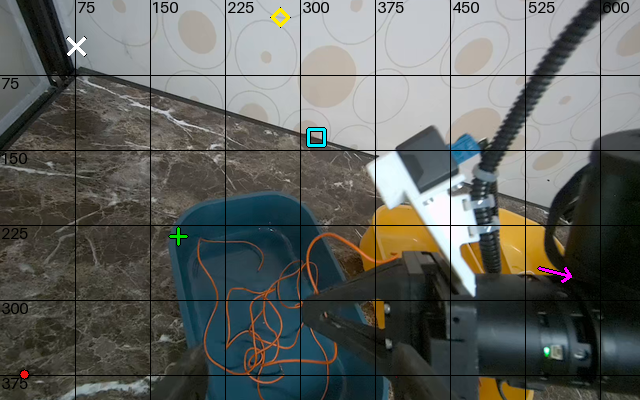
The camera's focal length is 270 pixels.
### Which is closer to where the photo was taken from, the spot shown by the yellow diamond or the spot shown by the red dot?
The spot shown by the red dot

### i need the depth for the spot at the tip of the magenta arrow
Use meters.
0.153 m

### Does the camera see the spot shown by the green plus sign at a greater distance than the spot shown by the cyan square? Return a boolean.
False

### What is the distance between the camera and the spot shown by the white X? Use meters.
0.412 m

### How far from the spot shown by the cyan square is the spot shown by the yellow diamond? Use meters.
0.217 m

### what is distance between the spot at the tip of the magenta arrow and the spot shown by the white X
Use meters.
0.653 m

